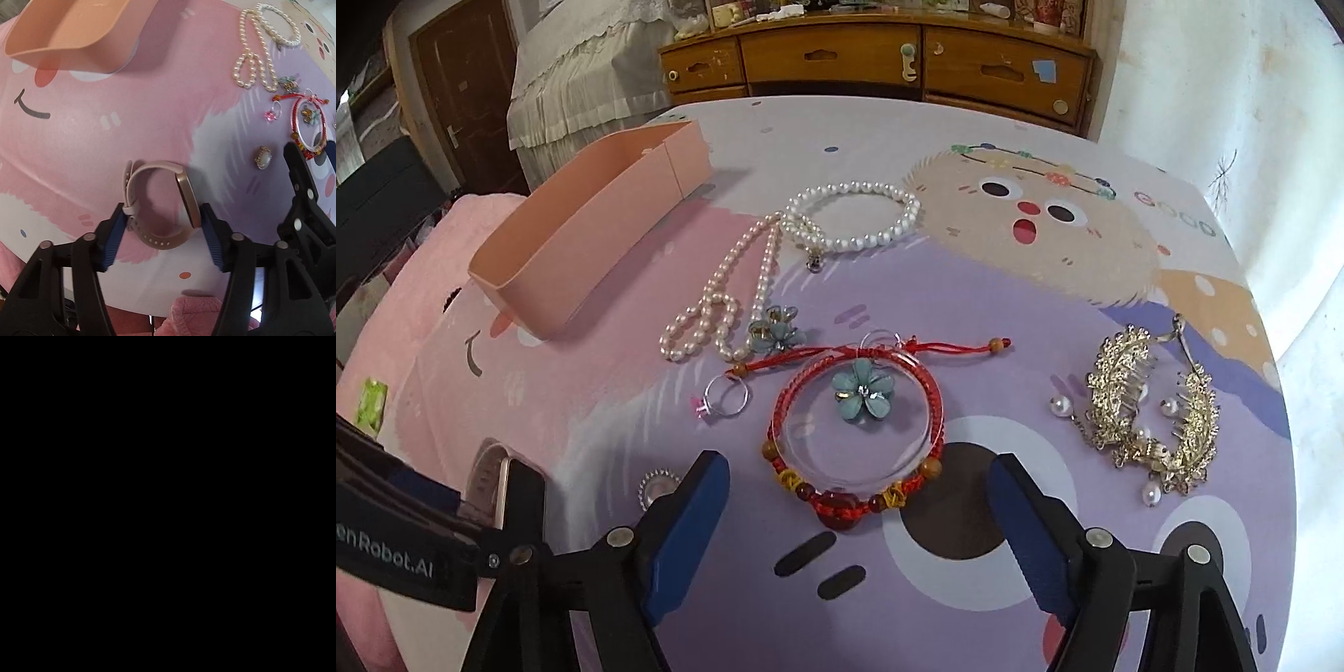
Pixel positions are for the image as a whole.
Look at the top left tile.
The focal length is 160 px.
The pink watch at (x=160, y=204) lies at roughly 12.7 cm from the camera.
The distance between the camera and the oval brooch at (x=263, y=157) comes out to 12.0 cm.
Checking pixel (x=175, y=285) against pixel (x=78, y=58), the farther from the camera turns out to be pixel (x=175, y=285).
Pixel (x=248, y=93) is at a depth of 11.1 cm.
